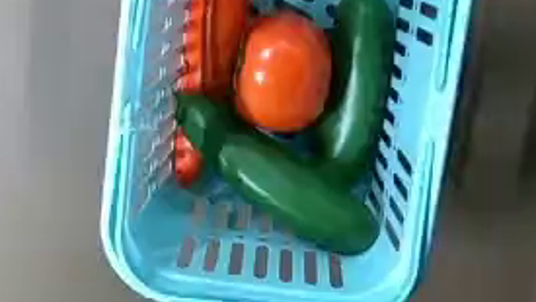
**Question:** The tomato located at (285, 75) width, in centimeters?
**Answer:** about 6.5 cm

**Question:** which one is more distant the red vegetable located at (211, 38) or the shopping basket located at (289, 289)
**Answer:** the red vegetable

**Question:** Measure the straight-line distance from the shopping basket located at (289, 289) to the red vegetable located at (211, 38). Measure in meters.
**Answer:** about 0.185 m

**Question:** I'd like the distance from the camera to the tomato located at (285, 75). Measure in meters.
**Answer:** about 0.514 m

